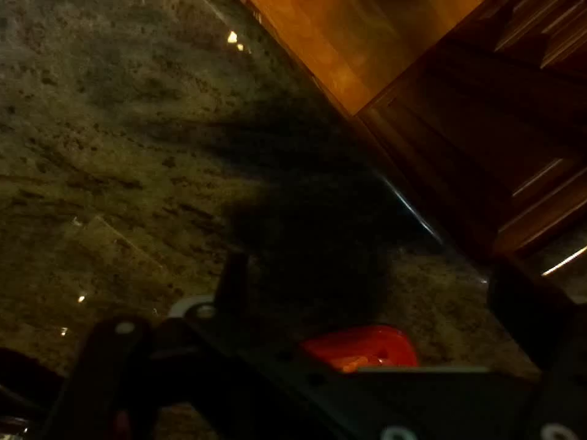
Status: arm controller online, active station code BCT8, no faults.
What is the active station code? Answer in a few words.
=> BCT8
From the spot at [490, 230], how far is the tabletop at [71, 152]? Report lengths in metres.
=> About 0.405 meters.
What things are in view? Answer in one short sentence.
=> A dark speckled stone surface, brown wooden panelling, a shiny red object and black gripper parts are in view.
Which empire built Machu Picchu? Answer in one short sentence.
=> The Inca Empire built Machu Picchu.
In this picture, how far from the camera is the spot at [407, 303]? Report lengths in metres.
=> About 0.470 meters.
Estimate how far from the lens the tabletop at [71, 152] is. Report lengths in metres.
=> About 0.369 meters.
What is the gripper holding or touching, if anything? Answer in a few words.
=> Possibly a red object; it's unclear
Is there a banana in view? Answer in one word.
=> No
